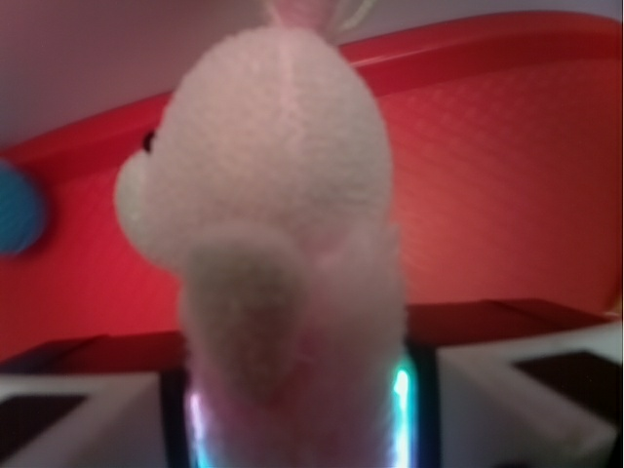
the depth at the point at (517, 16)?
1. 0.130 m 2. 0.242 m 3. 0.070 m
1. 0.130 m
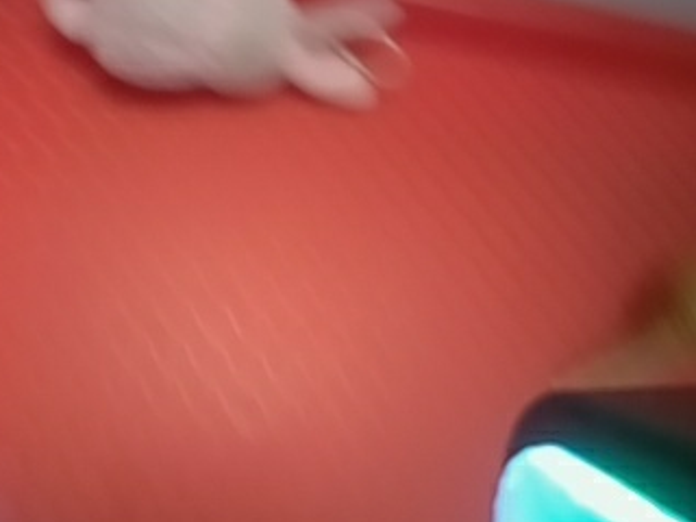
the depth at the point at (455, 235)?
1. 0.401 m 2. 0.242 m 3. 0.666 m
2. 0.242 m
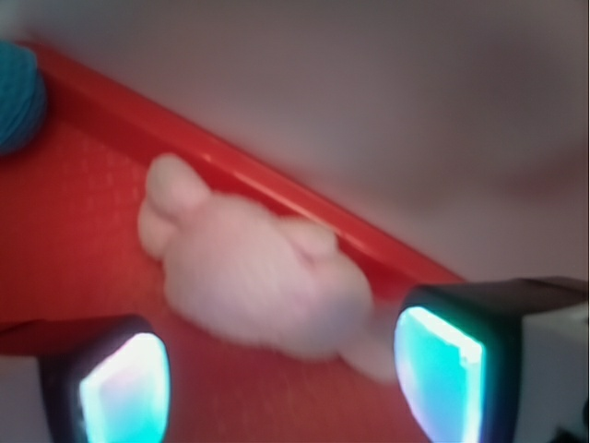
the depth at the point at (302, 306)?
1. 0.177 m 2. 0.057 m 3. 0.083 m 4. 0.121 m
3. 0.083 m
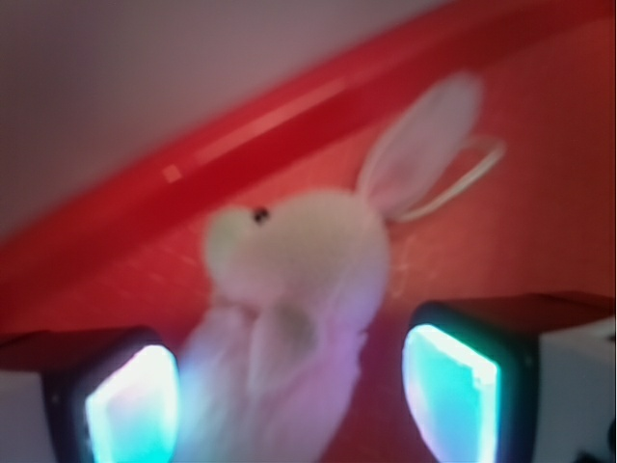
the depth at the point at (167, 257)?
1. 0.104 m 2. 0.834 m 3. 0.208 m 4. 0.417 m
1. 0.104 m
